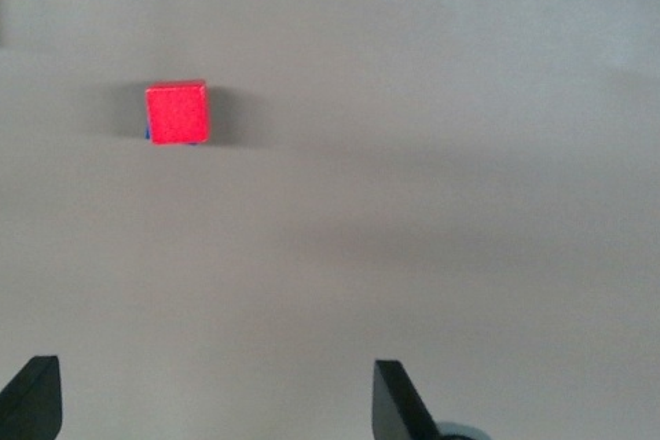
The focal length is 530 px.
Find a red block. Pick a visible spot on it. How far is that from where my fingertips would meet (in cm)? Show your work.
Where the fingertips would meet: pixel (222, 373), depth ~ 16.4 cm
Red block: pixel (176, 102), depth ~ 48.9 cm
Ahead = object depth - fingertip depth = 48.9 - 16.4 = 32.5 cm
Right of the fingertips ~ -6.4 cm
Down from the fingertips ~ -13.0 cm
Distance = sqrt(ahead**2 + right**2 + down**2) = sqrt(32.5**2 + (-6.4)**2 + (-13.0)**2) = 35.6 cm
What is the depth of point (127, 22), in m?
0.53
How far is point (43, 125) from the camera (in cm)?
55.2
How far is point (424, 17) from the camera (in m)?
0.54
